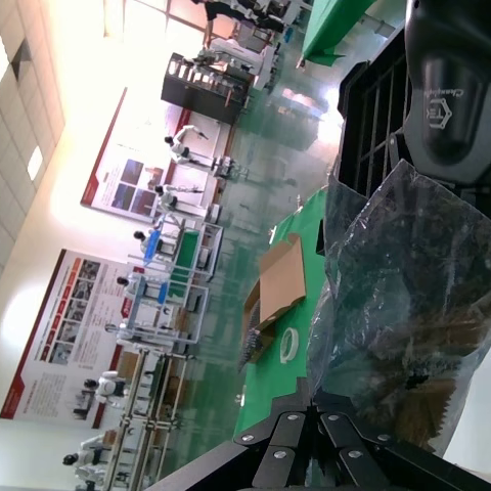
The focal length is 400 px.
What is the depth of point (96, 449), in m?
5.88
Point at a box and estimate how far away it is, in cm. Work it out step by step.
Position in the image: (278, 288)
Edge pixels: (252, 361), (297, 236)
Size in pixels = sqrt((297 - 252)**2 + (361 - 236)**2) = 133 px
True size ~ 42.5 cm
Depth = focal length * true size / size in pixels = 400 * 42.5 / 133 = 127.8 cm
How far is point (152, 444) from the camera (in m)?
6.08
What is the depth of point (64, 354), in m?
6.68
